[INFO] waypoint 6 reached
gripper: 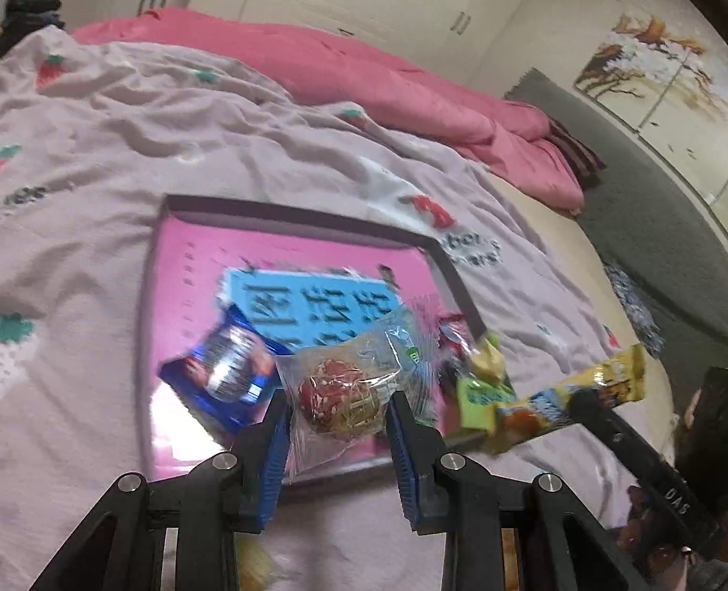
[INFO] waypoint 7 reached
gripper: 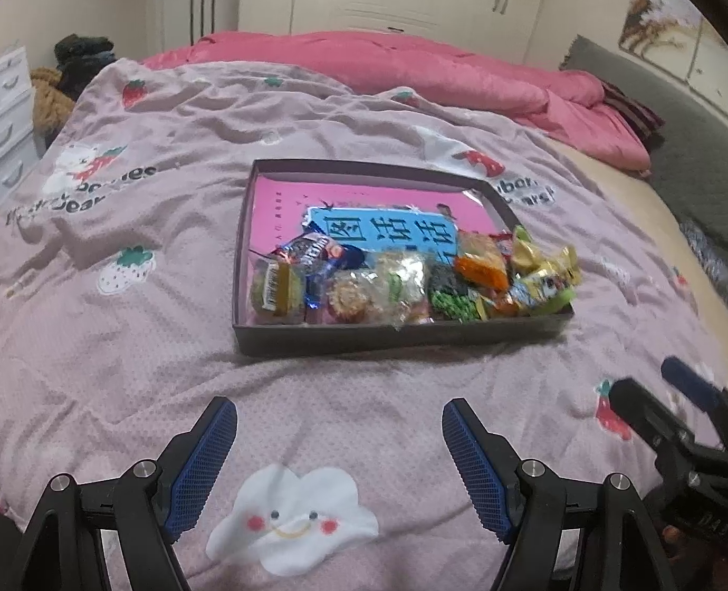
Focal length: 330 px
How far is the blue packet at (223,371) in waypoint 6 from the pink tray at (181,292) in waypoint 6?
They're about 3.2 inches apart.

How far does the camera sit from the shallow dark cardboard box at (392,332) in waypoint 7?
Looks like 8.7 inches.

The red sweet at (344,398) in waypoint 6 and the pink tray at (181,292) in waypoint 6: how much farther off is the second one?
The pink tray at (181,292) in waypoint 6 is farther by 3.8 inches.

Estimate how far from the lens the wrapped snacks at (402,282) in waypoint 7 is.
Around 9.5 inches.

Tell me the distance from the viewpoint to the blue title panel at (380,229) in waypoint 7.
That's 12.9 inches.

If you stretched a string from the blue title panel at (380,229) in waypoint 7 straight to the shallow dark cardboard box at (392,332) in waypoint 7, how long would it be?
Roughly 5.6 inches in a straight line.

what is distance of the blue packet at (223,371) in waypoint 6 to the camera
I'd estimate 6.8 inches.

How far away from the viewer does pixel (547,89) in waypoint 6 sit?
About 61.0 inches from the camera.

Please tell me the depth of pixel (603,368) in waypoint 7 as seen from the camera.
Depth: 10.1 inches.

